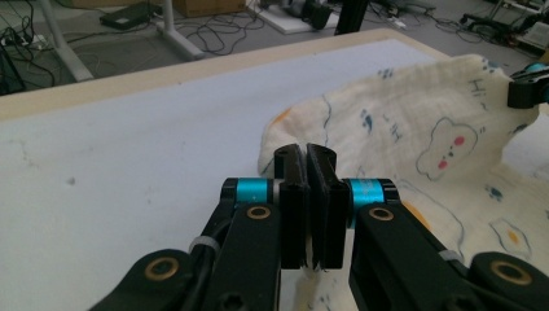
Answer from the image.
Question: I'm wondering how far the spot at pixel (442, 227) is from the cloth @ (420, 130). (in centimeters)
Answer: The distance of the cloth @ (420, 130) from the spot at pixel (442, 227) is about 7.6 centimeters.

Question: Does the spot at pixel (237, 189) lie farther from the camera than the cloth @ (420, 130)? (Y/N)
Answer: N

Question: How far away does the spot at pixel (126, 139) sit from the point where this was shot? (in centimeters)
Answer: From the viewpoint of this photo, the spot at pixel (126, 139) is 23.6 centimeters away.

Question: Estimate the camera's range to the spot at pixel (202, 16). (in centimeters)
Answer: The distance from the camera to the spot at pixel (202, 16) is 211.4 centimeters.

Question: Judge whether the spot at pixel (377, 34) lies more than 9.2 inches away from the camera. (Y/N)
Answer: Y

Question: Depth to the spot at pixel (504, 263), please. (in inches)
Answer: The camera is separated from the spot at pixel (504, 263) by 2.2 inches.

